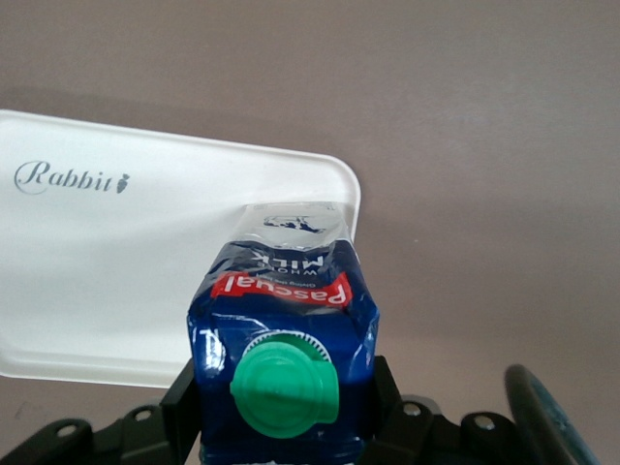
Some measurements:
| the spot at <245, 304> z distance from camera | 13.0cm |
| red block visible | no |
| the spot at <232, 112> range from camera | 29.7cm |
